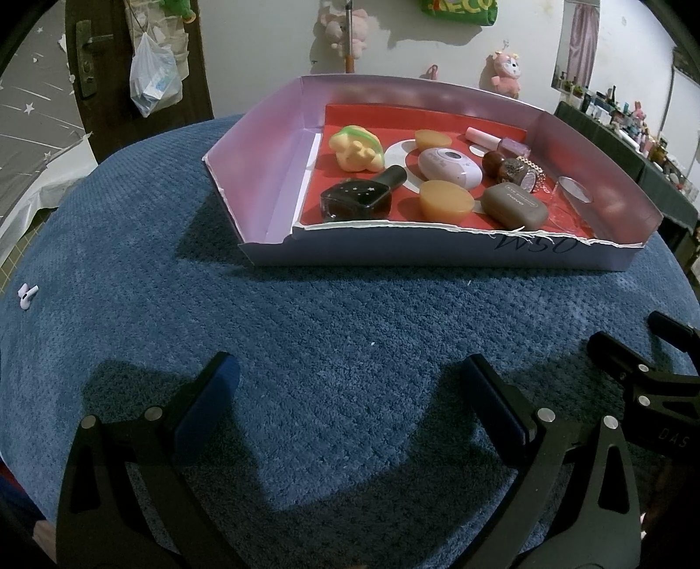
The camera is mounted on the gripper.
### For the log: distance between the surface at (213, 80) and the surface at (351, 418)? Report lengths in centimetres. Digits only.
147.0

### How far does the camera sit from the surface at (351, 418)? Report lengths in centimetres. Digits only.
9.7

### i need the depth for the surface at (166, 244)
Report lengths in centimetres. Digits only.
15.9

